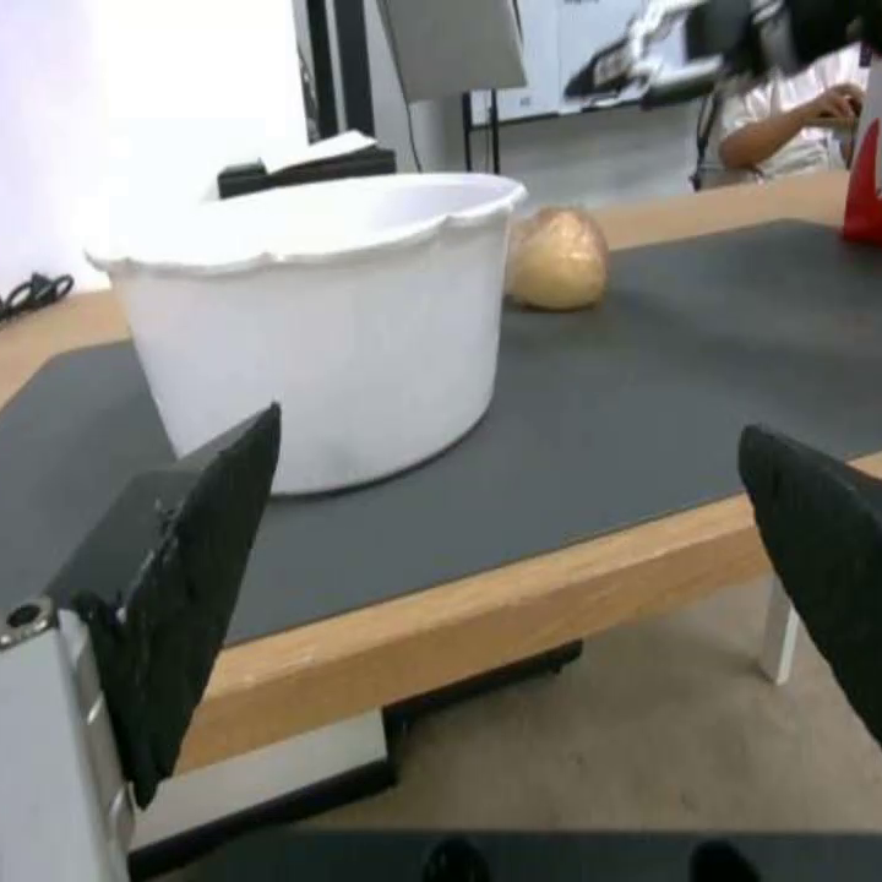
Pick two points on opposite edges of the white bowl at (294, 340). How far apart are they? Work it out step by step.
True size ≈ 18.5 cm
Opposite edges: (145, 371), (499, 300)
Apparent size = √((499 − 145)² + (371 − 300)²) = 361 px
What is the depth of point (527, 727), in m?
1.218
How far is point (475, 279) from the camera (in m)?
0.307
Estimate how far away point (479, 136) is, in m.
2.851
